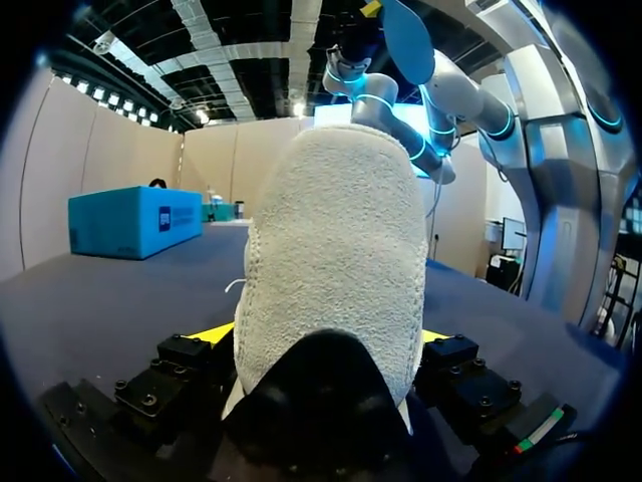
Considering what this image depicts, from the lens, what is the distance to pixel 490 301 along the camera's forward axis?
0.737 feet

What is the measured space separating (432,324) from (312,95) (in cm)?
534.9

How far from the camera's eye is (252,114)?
440.6cm

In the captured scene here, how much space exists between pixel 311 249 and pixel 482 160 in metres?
3.088

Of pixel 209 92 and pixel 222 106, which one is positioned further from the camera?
pixel 222 106

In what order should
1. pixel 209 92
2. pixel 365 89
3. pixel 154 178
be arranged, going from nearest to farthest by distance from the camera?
1. pixel 365 89
2. pixel 154 178
3. pixel 209 92

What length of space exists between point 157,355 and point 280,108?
18.094 feet

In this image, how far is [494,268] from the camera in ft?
5.947

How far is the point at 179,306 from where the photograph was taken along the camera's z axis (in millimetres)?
180

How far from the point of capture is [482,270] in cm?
223.3

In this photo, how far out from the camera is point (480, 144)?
0.466 metres

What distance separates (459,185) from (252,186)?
2463 mm

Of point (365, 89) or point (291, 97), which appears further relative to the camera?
point (291, 97)

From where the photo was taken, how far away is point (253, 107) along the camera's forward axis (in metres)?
4.271

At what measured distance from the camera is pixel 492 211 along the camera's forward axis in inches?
81.34

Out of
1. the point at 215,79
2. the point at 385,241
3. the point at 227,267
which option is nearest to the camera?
the point at 385,241

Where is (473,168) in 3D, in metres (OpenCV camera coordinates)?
(1.964, -0.986, 2.030)

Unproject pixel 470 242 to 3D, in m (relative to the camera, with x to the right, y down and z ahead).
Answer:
(1.945, -0.045, 2.215)

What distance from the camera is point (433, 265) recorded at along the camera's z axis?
420 millimetres

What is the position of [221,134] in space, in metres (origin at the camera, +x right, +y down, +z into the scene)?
(-1.188, -1.359, 2.124)

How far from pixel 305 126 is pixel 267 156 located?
54.1 cm

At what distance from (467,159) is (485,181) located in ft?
1.258

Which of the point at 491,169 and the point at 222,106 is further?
the point at 222,106
